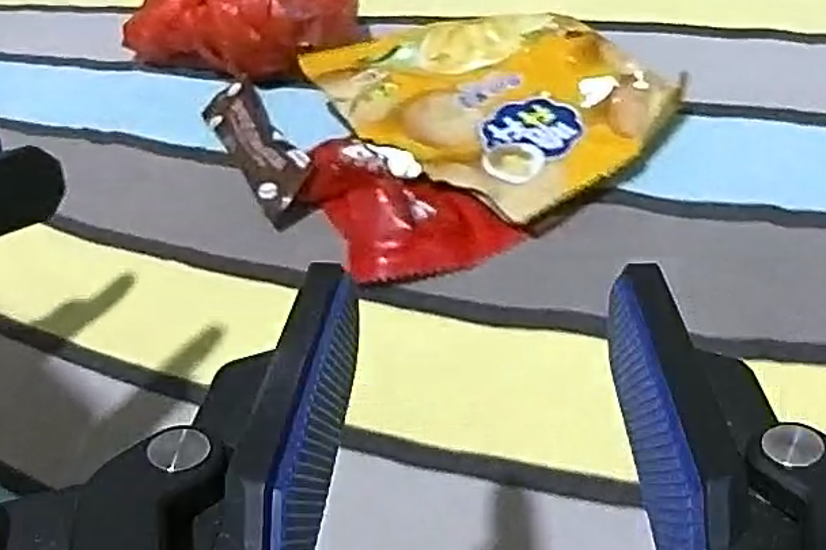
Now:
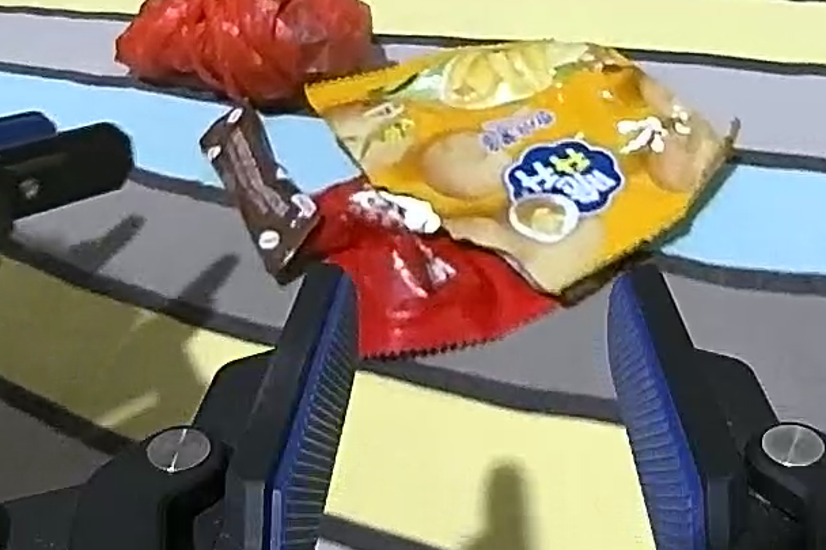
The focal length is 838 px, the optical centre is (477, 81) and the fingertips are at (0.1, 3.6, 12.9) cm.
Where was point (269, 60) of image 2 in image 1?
[266, 36]
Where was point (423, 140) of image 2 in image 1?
[404, 100]
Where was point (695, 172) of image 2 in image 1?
[649, 120]
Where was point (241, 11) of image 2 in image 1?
out of view
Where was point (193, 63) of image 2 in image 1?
[195, 42]
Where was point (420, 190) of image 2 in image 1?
[402, 142]
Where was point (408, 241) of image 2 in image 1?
[392, 185]
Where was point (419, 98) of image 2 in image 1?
[400, 65]
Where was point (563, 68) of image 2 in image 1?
[529, 35]
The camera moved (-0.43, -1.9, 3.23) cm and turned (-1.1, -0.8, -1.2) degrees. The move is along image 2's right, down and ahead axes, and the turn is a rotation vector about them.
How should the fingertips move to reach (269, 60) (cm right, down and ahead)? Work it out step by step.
Same point in image 1: (266, 36)
Lens distortion: small
Without the rotation = (266, 36) rotated by (1.1, 0.8, 1.2) degrees = (279, 16)
Shift in y = 16 - 60 = -44 px
Pixels from centre = 16 - 81 = -65 px
Depth = (focal length × move down - pixels from centre × move ahead) / shift = (838 × (-1.9) - (-65) × 3.23) / (-44) = (-1592.2 - (-209.95)) / (-44) = -1382.25 / (-44) = 31.4 cm
Right of the camera ≈ -8.0 cm
Down from the camera ≈ -0.8 cm
Offset = (right, down, depth) - fingertips = (-8.0, -0.8, 31.4) - (0.1, 3.6, 12.9) = (-8.1, -4.4, 18.5) cm
Would closing now pinch that exact spot? no
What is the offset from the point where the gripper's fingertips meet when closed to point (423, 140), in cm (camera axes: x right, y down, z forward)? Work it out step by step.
Same point in image 1: (404, 100)
Lens distortion: small
Without the rotation = (404, 100) rotated by (1.1, 0.8, 1.2) degrees = (416, 82)
Shift in y = 82 - 140 = -58 px
Pixels from centre = 82 - 81 = 1 px
Depth = (focal length × move down - pixels from centre × move ahead) / shift = (838 × (-1.9) - 1 × 3.23) / (-58) = (-1592.2 - 3.23) / (-58) = -1595.43 / (-58) = 27.5 cm
Right of the camera = (x - centre x) × depth / focal length = (423 - 477) × 27.5 / 838 = -1.8 cm
Down from the camera = (y - centre y) × depth / focal length = (140 - 81) × 27.5 / 838 = 1.9 cm
Offset = (right, down, depth) - fingertips = (-1.8, 1.9, 27.5) - (0.1, 3.6, 12.9) = (-1.9, -1.7, 14.6) cm
Would closing now pinch that exact spot? no
